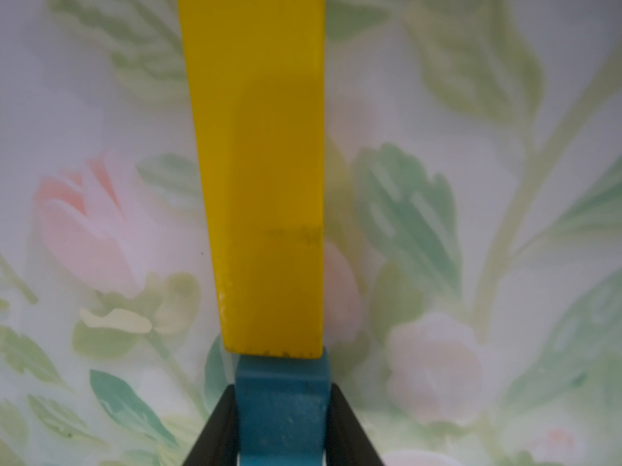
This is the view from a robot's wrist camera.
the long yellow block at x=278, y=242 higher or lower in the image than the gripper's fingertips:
higher
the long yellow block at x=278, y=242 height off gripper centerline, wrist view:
up: 5.7 cm
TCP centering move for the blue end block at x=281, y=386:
left: 0.1 cm, then up: 1.8 cm
